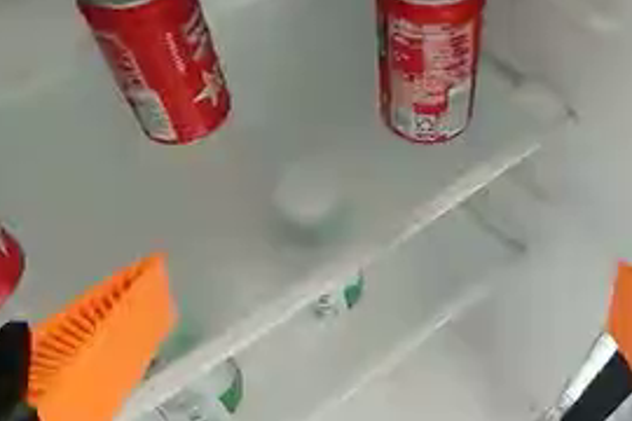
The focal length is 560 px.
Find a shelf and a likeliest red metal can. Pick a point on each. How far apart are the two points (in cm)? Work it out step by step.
Shelf: pixel (270, 127), depth ≈ 35.7 cm
Likeliest red metal can: pixel (429, 47), depth ≈ 28.2 cm
Difference across the image ≈ 10.4 cm
Depth difference = 35.7 − 28.2 = 7.5 cm
Total distance = √(difference across the image² + depth difference²) = √(10.4² + 7.5²) = 12.8 cm
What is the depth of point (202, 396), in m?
0.36
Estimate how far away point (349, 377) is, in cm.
42.1
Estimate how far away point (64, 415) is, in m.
0.12
